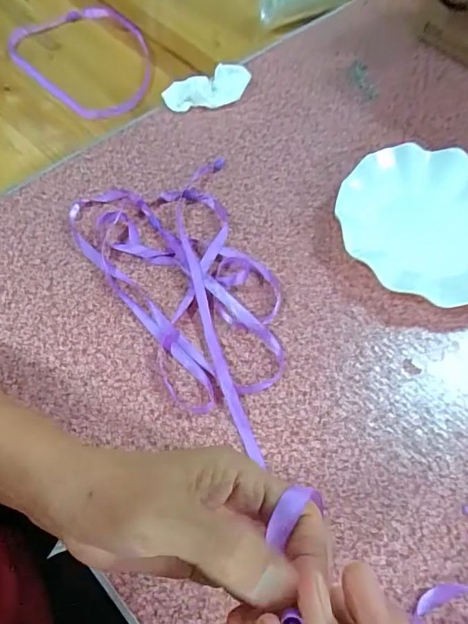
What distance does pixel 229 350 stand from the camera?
14.48 inches

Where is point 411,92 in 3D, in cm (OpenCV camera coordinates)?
(19.4, -23.3, 54.9)

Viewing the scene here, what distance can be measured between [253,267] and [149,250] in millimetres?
99

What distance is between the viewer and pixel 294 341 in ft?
1.239

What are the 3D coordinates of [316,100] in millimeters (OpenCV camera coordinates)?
(88, -228, 546)

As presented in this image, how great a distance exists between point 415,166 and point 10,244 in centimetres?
40.3

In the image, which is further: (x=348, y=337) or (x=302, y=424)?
(x=348, y=337)

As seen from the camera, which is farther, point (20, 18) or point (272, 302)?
point (20, 18)

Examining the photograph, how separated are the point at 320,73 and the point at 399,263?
286 mm

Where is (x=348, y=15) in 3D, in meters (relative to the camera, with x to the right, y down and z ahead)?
(0.138, -0.360, 0.631)

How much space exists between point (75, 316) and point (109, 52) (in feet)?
1.413

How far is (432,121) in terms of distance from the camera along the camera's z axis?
1.729ft

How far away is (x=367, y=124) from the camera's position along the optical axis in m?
0.526

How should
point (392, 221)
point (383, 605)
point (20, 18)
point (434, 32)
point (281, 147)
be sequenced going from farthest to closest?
point (20, 18) → point (434, 32) → point (281, 147) → point (392, 221) → point (383, 605)

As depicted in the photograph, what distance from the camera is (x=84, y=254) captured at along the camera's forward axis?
411 millimetres

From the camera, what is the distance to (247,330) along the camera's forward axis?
1.239ft

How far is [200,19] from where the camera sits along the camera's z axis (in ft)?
2.073

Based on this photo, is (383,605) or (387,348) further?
(387,348)

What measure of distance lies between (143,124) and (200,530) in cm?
47.2

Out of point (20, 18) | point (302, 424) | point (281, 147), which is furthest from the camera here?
point (20, 18)

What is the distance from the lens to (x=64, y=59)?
623mm

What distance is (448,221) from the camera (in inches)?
17.61

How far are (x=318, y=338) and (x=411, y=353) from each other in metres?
0.079
